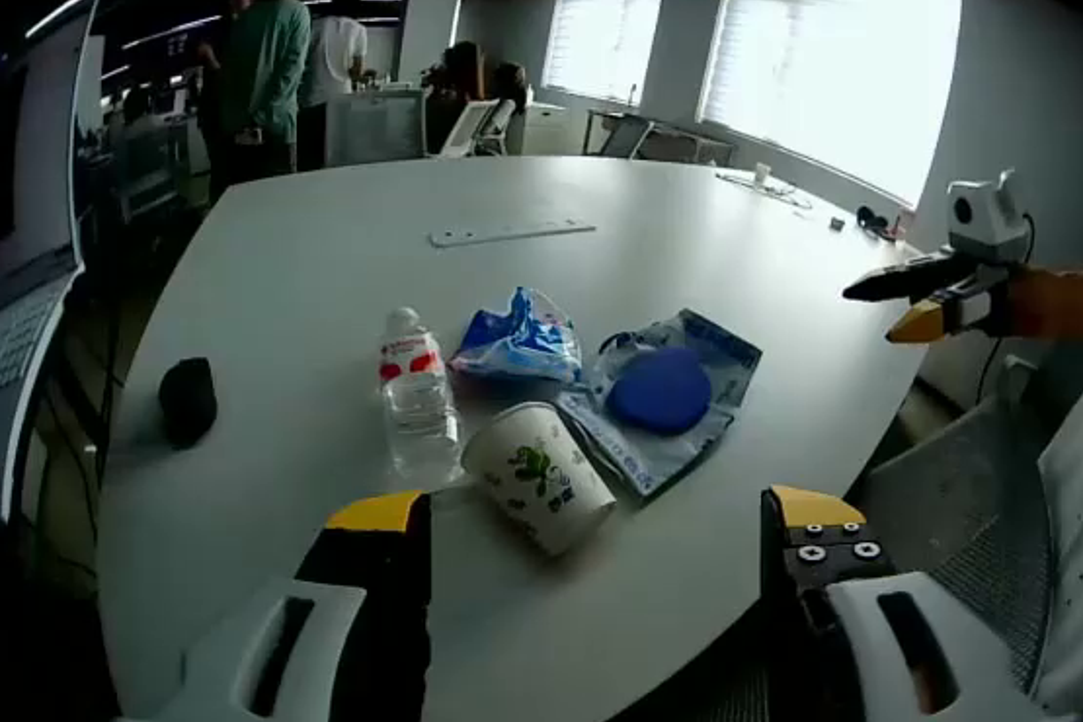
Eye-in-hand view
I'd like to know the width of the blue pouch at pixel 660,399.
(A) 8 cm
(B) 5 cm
A

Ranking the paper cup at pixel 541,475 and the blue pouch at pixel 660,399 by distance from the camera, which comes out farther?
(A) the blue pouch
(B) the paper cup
A

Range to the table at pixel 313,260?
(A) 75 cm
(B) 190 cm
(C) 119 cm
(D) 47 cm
D

